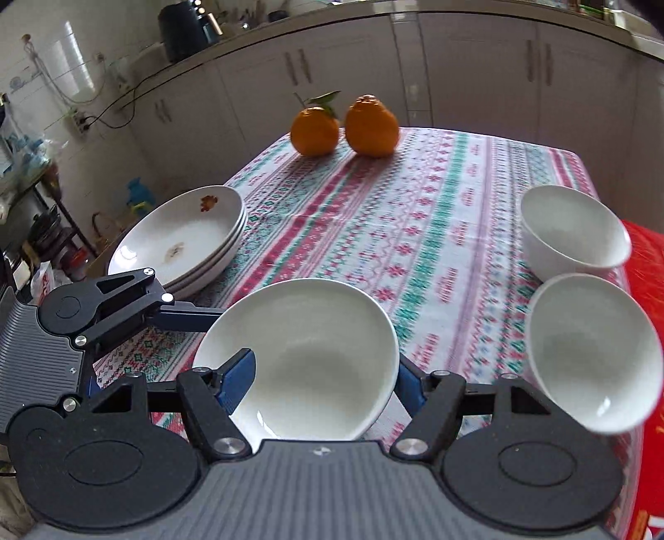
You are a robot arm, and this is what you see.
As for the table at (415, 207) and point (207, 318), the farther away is the table at (415, 207).
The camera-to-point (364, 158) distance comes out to 42.7 centimeters.
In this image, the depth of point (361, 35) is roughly 76.0 centimeters.
